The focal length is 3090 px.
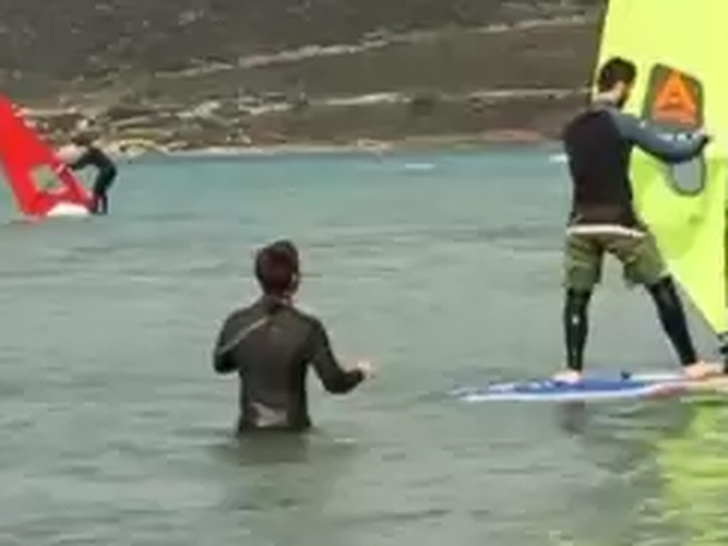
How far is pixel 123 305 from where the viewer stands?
101ft

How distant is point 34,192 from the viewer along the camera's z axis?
54.4m

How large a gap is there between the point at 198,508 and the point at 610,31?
5334 mm

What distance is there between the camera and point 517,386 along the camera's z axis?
18.7 meters

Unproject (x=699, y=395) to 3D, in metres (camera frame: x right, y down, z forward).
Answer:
(1.86, 0.68, 17.44)

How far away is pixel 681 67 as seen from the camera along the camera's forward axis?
56.5 feet

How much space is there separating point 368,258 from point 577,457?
25.2 metres

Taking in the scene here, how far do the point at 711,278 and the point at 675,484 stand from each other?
3145 millimetres

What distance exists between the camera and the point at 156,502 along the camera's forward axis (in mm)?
14149

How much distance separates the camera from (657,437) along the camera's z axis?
52.2 ft

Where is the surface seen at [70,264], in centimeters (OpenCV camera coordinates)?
(-391, -12, 4098)

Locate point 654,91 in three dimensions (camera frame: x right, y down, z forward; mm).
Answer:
(1626, -1023, 17491)

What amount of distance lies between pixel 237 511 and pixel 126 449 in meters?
2.90

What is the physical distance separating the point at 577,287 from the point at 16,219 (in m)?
44.8

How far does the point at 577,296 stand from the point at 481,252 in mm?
25807

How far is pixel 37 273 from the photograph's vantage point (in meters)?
38.9

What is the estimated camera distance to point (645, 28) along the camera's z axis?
58.0ft

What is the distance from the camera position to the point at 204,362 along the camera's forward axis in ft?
75.3
